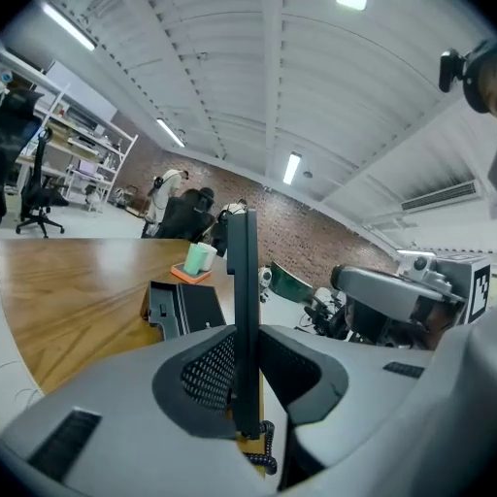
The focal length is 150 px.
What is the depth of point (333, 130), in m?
1.64
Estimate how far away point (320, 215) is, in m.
3.70
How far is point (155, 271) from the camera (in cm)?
38.2
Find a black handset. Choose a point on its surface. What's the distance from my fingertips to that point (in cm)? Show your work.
Where the fingertips would meet: at (260, 312), depth ~ 11.0 cm
Black handset: at (240, 291), depth ~ 10.4 cm
Forward = object depth - fingertip depth = 10.4 - 11.0 = -0.6 cm
Right of the fingertips ~ -1.5 cm
Down from the fingertips ~ -2.0 cm
Straight-line distance = sqrt(forward**2 + right**2 + down**2) = sqrt((-0.6)**2 + (-1.5)**2 + (-2.0)**2) = 2.6 cm
